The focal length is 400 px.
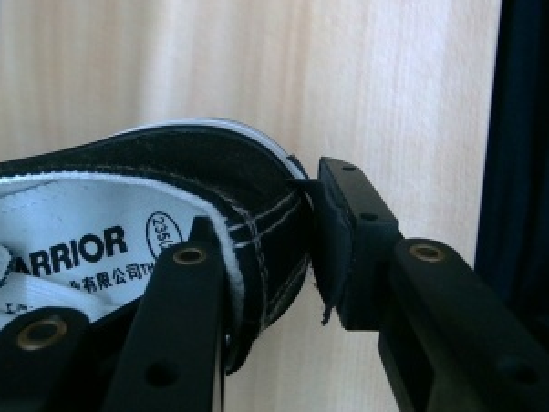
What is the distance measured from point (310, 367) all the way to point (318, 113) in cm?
12.3

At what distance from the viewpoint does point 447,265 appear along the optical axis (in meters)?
0.075

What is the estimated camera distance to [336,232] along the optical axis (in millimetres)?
92

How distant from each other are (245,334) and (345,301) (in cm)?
2.3

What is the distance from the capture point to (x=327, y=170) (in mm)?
109

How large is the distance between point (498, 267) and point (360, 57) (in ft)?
0.394

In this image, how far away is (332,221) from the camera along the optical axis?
95 mm

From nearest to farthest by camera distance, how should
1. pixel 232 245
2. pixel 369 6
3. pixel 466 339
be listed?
1. pixel 466 339
2. pixel 232 245
3. pixel 369 6

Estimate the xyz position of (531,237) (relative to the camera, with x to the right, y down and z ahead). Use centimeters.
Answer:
(12.7, 1.6, 19.8)

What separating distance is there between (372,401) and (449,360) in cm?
15.6

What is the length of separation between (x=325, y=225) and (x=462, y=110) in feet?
0.387

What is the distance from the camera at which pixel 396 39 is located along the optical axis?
18.1 cm

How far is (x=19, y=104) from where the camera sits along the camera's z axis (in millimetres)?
196

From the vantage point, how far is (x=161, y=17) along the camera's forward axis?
188 millimetres

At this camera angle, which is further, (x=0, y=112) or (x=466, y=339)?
(x=0, y=112)

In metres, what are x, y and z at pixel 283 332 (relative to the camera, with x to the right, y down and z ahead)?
(0.004, 0.062, 0.194)

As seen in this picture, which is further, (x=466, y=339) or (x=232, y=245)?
(x=232, y=245)

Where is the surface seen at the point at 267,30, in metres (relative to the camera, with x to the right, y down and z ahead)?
(-0.004, -0.083, 0.185)

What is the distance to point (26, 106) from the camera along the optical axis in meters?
0.196

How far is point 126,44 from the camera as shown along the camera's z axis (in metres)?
0.190

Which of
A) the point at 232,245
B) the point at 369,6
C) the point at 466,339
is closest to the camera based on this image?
the point at 466,339

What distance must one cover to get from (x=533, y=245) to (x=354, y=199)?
0.156m
